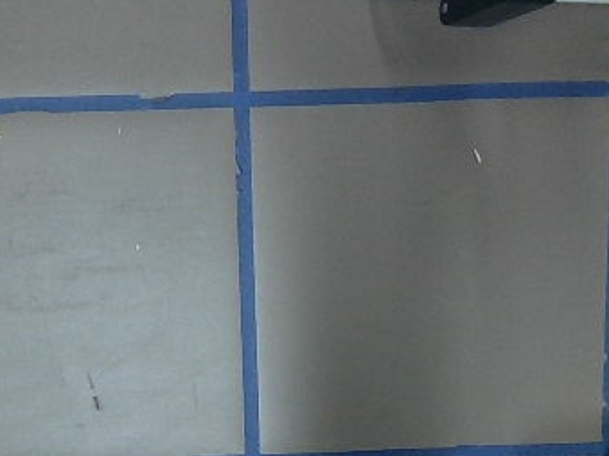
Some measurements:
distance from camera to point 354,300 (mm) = 545
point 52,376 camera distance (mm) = 541
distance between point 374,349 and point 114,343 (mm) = 170
